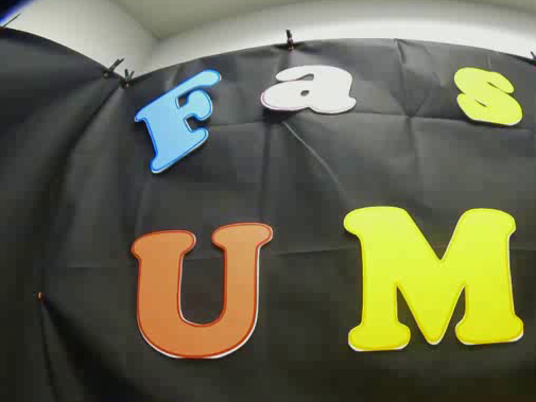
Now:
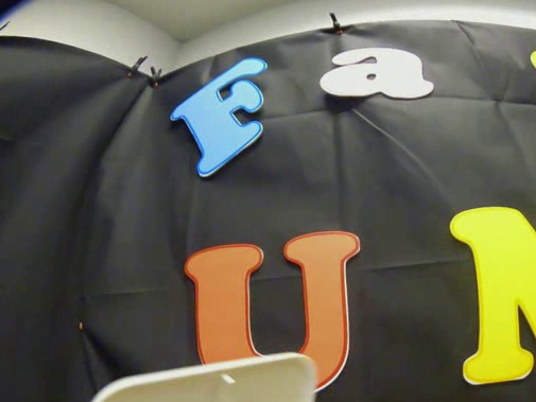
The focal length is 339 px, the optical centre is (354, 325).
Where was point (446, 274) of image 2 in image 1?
[339, 259]
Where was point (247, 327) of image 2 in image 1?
[178, 298]
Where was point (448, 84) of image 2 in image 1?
[369, 100]
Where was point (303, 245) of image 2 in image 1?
[227, 233]
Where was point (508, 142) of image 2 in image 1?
[411, 152]
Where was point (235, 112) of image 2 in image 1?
[187, 119]
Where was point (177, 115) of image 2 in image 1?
[140, 117]
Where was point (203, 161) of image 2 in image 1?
[156, 160]
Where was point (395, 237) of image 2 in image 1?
[301, 228]
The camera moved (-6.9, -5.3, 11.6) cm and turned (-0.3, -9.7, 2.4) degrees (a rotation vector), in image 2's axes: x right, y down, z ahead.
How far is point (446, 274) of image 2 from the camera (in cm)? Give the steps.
Match in image 1: (339, 259)
Lens distortion: too large to triangulate
Depth ≈ 48.4 cm
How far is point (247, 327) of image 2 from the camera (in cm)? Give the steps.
Match in image 1: (178, 298)
Lens distortion: too large to triangulate
Depth ≈ 52.4 cm
